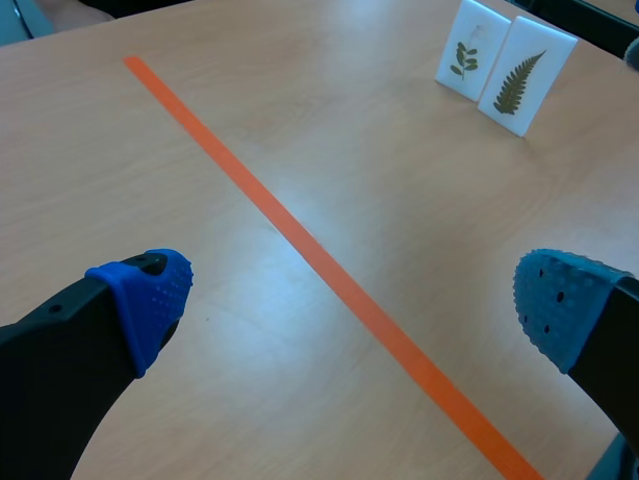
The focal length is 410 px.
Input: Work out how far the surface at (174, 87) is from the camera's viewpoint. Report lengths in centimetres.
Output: 45.9 cm from the camera.
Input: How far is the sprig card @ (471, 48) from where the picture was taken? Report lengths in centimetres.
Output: The depth is 47.4 cm.
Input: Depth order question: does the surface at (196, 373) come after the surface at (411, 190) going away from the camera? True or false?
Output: False.
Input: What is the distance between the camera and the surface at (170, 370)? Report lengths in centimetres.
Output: The surface at (170, 370) sits about 27.7 cm away.
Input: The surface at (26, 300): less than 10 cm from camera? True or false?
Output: False.
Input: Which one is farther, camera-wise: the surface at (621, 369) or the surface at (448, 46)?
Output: The surface at (448, 46) is the farther one.
